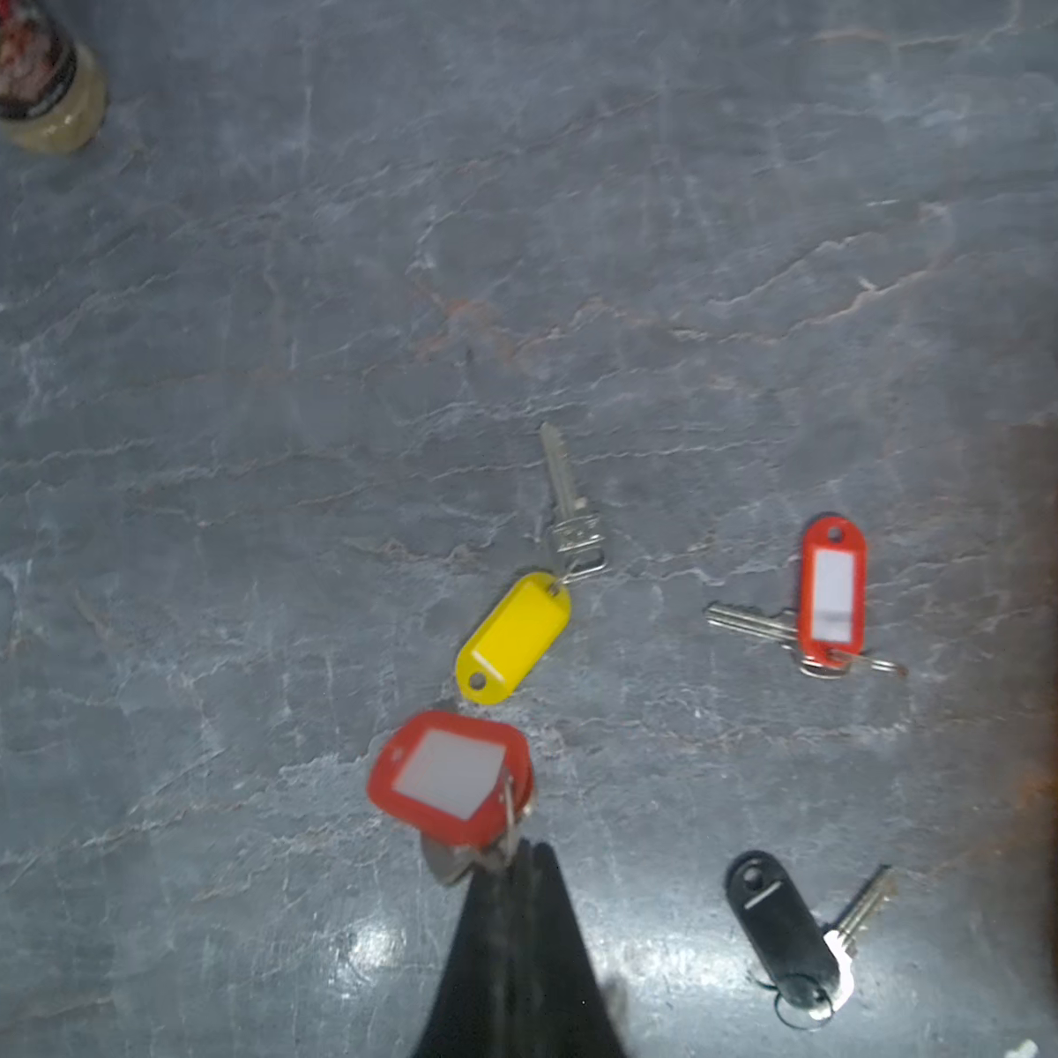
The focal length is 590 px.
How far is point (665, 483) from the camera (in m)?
0.211
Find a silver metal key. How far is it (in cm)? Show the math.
Position in the image: (579, 541)
Edge pixels: (547, 423), (586, 576)
Size in pixels = √((586 - 547)² + (576 - 423)²) = 158 px
Actual size ≈ 5.3 cm
Distance = focal length × actual size / size in pixels = 590 × 5.3 / 158 = 19.8 cm
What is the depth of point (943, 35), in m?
0.226
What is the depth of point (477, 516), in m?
0.209
